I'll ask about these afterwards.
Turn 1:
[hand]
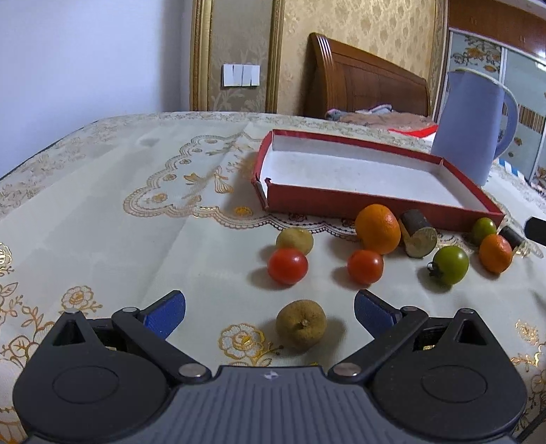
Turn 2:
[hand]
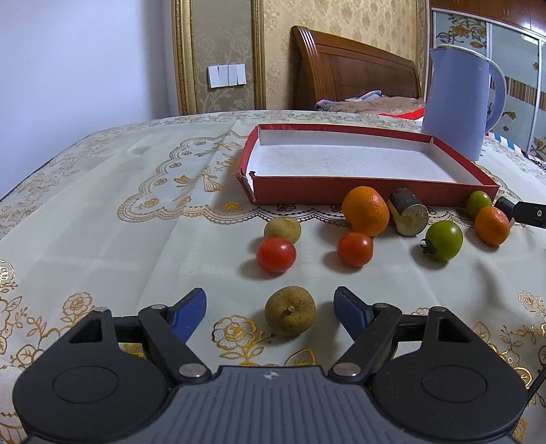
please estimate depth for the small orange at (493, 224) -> 19.6 centimeters.
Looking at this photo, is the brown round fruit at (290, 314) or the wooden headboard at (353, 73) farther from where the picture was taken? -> The wooden headboard.
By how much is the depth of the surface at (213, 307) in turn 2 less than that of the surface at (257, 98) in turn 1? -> 88.8 centimeters.
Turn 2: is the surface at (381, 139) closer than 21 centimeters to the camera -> No.
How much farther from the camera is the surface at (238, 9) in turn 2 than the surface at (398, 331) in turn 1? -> 73.9 centimeters.
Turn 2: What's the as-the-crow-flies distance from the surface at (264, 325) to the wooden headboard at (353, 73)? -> 166.0 centimeters.
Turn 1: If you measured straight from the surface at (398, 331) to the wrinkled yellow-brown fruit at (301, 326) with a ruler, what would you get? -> 6.5 centimeters.
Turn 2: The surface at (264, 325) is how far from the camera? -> 14.9 centimeters.
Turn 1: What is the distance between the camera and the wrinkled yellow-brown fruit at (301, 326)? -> 13.1 centimeters.
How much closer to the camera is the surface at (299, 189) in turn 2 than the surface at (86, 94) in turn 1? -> 40.4 centimeters.
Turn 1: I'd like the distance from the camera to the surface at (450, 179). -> 37.8 centimeters.
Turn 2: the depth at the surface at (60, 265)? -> 18.5 centimeters.
